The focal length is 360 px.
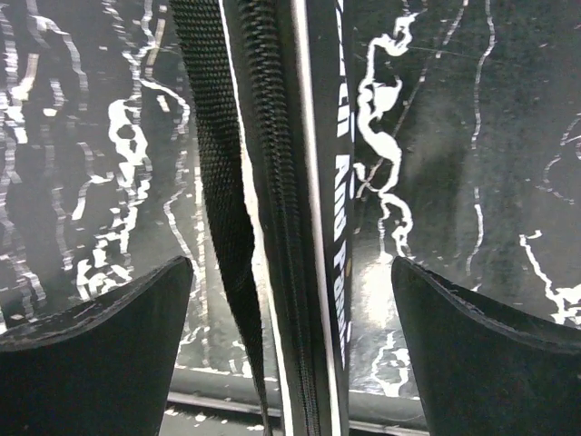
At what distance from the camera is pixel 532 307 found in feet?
0.71

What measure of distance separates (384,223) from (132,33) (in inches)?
8.02

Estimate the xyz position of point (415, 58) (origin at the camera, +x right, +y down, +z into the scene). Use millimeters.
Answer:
(68, -92, 198)

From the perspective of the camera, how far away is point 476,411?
8.2cm

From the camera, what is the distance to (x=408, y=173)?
0.697 ft

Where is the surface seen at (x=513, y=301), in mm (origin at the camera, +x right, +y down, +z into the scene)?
(135, 49, 217)

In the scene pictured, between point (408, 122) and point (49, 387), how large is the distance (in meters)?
0.20

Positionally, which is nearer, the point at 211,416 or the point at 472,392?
the point at 472,392

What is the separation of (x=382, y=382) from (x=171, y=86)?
0.810ft

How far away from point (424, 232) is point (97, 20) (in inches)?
9.92

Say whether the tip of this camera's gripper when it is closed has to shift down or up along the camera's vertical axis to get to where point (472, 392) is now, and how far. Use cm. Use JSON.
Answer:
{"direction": "down", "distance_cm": 2.1}

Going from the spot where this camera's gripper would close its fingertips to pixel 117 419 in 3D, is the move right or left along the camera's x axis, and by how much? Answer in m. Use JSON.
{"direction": "left", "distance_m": 0.042}

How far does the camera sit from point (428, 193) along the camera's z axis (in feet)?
0.70

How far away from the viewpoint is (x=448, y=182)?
0.21 metres

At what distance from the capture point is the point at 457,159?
205mm

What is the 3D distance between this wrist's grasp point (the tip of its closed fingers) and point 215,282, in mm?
124

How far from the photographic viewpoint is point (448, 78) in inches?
7.75

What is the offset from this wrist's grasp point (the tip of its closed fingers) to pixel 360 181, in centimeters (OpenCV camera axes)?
(4.3, -4.4, 7.0)

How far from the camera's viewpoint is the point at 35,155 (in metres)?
0.27

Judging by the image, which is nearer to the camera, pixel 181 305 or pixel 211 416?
pixel 181 305

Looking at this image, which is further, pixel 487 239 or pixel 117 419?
pixel 487 239

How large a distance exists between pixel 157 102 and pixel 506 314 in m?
0.23

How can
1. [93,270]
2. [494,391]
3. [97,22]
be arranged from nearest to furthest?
[494,391], [97,22], [93,270]

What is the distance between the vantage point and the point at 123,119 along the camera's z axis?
243 mm

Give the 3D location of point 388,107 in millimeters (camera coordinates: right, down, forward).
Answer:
(55, -67, 207)

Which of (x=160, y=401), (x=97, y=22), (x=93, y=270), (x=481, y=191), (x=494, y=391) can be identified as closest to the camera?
(x=494, y=391)

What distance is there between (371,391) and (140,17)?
29.6 centimetres
